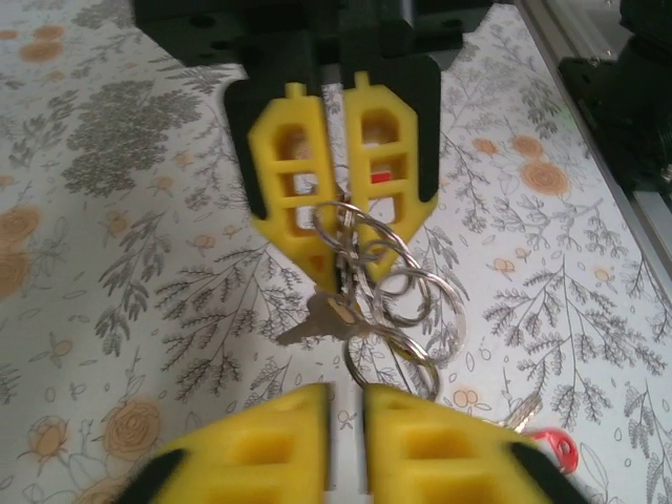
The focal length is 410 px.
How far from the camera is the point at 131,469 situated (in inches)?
7.49

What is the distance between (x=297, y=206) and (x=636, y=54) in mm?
371

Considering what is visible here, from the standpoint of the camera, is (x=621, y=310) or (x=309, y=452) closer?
(x=309, y=452)

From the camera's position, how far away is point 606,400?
8.76 inches

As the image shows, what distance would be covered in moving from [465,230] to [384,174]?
0.613 feet

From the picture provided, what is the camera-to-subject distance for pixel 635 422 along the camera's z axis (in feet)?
0.71

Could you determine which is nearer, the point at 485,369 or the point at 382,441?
the point at 382,441

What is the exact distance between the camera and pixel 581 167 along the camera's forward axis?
1.131ft

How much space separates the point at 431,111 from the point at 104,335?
216 millimetres

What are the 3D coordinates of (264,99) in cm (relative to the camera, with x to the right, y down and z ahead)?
(-2.0, -4.1, 10.8)

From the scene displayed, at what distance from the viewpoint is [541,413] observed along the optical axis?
0.711ft

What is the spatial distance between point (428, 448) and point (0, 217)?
32.7cm

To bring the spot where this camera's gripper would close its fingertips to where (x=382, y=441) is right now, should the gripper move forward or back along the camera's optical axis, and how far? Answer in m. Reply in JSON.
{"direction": "back", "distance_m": 0.027}

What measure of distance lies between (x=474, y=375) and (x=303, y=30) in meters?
0.20

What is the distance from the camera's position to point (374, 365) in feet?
0.75

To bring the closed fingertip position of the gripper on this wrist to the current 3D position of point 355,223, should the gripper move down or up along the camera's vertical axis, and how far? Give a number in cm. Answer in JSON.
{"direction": "up", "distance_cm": 4.3}

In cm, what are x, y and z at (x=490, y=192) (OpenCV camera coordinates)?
(11.8, -4.7, 31.9)

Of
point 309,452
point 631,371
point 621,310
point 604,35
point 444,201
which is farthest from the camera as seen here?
point 604,35

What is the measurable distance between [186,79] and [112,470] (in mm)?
341

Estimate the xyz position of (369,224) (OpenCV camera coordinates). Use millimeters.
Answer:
(9, -8, 121)

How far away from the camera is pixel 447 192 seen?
0.32 meters

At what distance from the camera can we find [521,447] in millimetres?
63

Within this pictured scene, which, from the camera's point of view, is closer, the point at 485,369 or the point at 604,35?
the point at 485,369

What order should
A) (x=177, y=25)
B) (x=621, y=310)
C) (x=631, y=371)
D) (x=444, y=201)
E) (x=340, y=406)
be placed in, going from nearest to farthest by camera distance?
(x=177, y=25) → (x=340, y=406) → (x=631, y=371) → (x=621, y=310) → (x=444, y=201)

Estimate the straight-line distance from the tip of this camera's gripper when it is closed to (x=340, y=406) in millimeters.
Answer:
128

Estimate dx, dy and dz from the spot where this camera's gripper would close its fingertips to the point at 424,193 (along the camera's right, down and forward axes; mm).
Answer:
(23, -52, 26)

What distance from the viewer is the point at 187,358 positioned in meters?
0.23
